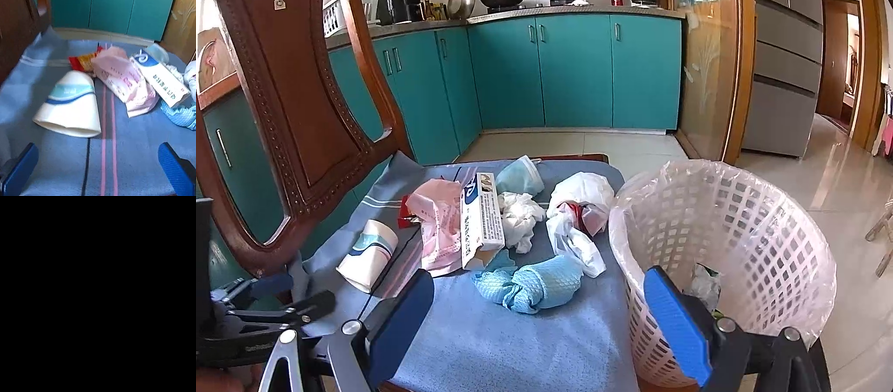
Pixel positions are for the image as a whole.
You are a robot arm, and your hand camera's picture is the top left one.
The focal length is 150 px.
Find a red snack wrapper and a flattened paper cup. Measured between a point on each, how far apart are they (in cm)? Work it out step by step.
Red snack wrapper: at (83, 61), depth ~ 28.9 cm
Flattened paper cup: at (71, 106), depth ~ 19.9 cm
Gap across the image ~ 8.7 cm
Depth gap = 28.9 - 19.9 = 9.0 cm
Straight-line distance = sqrt(gap across the image**2 + depth gap**2) = sqrt(8.7**2 + 9.0**2) = 12.5 cm
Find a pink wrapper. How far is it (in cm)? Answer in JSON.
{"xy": [124, 81], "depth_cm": 25.4}
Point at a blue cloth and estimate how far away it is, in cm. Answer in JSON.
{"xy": [60, 165], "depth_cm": 16.7}
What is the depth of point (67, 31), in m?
1.454
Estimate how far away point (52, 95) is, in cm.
21.5
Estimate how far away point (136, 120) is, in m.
0.230
